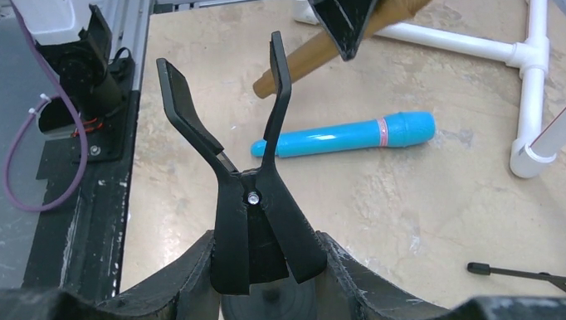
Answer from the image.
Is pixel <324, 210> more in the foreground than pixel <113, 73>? yes
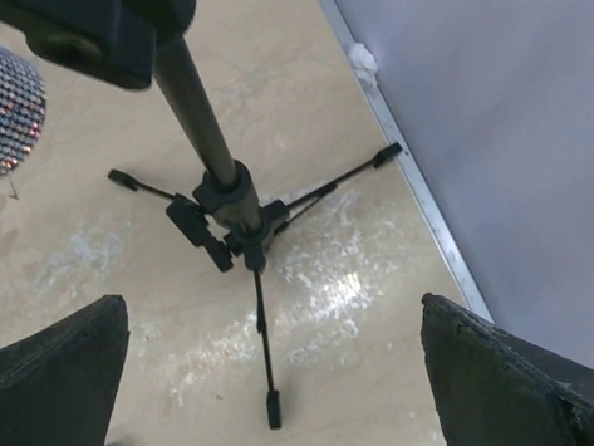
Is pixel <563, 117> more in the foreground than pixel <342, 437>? yes
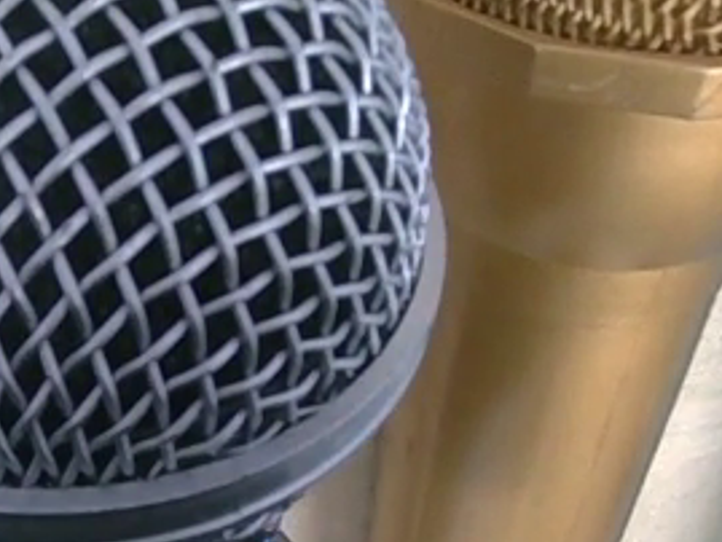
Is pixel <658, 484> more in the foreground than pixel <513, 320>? no
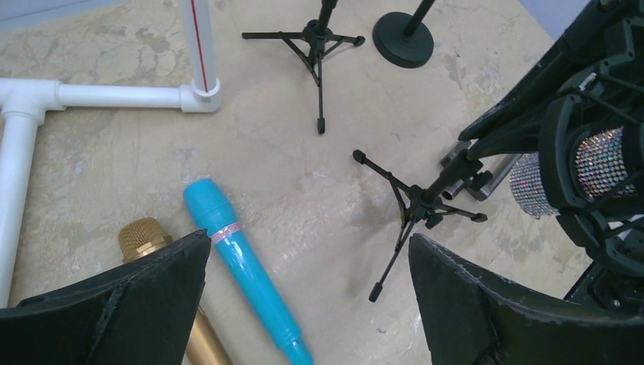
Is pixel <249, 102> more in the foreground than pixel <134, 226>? no
